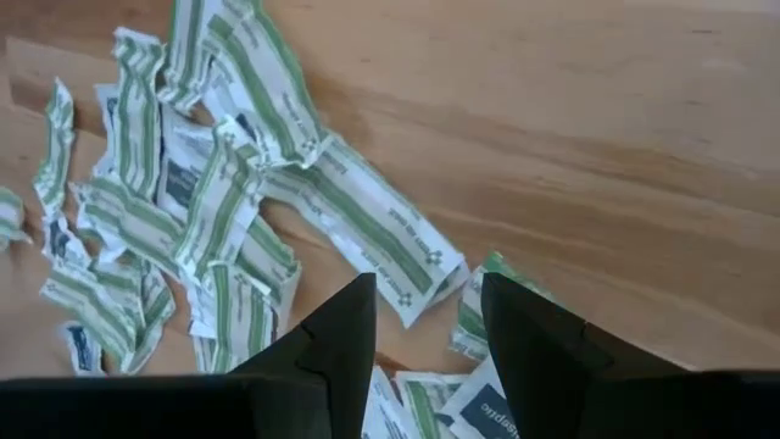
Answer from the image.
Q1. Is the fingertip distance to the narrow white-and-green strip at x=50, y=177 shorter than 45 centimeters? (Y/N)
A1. Y.

